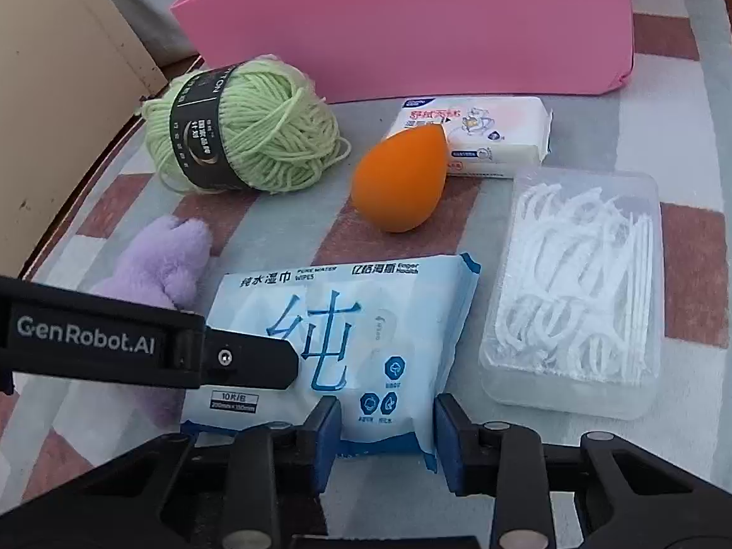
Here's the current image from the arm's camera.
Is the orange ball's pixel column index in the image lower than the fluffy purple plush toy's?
no

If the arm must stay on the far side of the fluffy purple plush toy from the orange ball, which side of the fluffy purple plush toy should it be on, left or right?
left

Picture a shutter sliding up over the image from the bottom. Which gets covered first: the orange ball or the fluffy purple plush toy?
the fluffy purple plush toy

